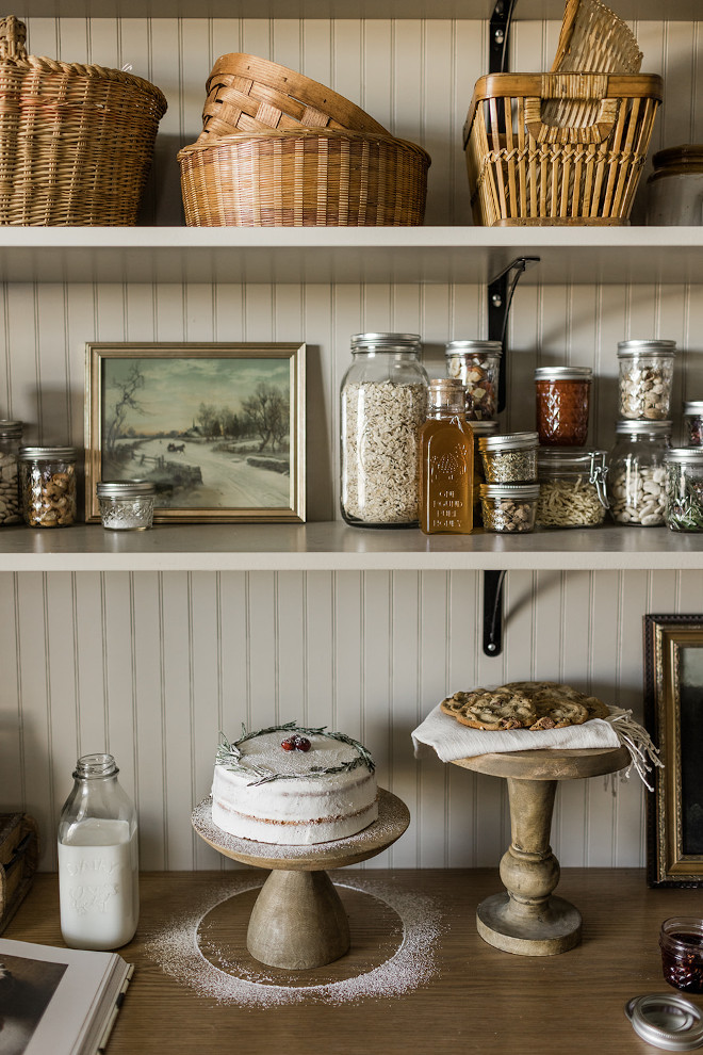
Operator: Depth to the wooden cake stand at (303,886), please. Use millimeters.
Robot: 1771 millimeters
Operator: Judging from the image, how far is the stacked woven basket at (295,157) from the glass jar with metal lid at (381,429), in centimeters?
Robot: 34.3 centimeters
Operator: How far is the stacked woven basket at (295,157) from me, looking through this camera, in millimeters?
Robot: 1633 millimeters
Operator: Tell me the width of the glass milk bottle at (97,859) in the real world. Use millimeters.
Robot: 95 millimeters
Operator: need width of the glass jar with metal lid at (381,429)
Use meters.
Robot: 0.094 meters
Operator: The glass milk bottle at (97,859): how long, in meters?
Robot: 0.239 meters
